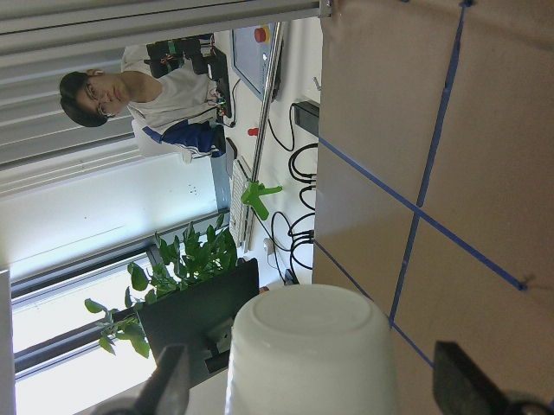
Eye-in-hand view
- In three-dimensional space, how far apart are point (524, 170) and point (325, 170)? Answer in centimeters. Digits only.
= 36.5
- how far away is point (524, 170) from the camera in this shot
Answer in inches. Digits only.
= 15.3
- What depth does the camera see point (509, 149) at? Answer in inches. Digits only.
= 15.5
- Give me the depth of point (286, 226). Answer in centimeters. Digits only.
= 114.1
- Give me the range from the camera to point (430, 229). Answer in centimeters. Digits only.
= 53.0
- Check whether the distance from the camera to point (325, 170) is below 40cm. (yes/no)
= no
